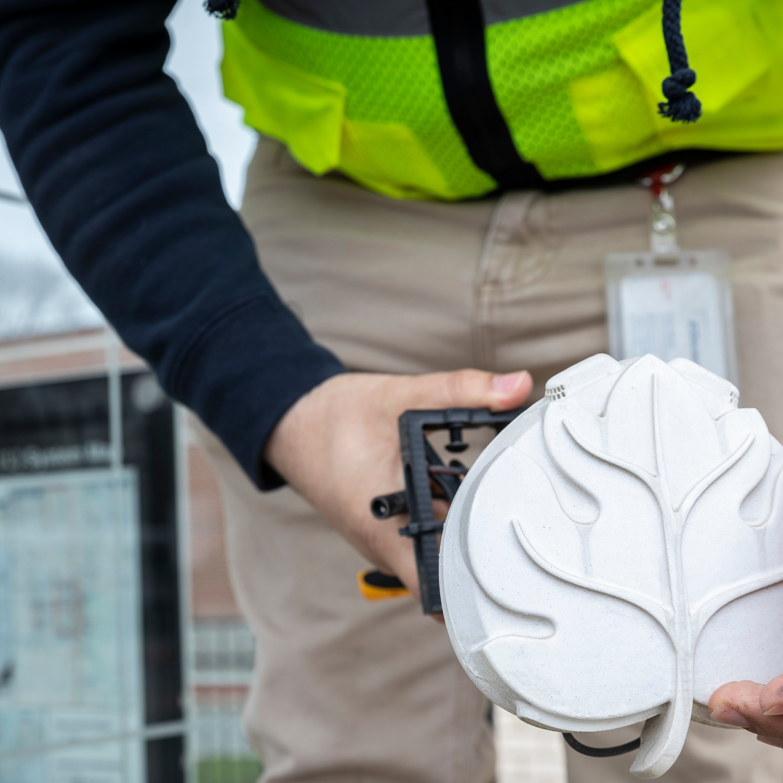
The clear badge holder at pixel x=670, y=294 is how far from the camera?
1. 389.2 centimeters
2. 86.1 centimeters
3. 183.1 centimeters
2. 86.1 centimeters
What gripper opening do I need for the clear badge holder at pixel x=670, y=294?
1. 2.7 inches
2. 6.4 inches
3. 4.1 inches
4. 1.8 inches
1. 2.7 inches
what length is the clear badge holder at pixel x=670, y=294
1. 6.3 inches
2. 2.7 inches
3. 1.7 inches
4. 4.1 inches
4. 4.1 inches
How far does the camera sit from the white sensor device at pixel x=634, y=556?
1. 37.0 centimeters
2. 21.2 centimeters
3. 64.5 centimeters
3. 64.5 centimeters
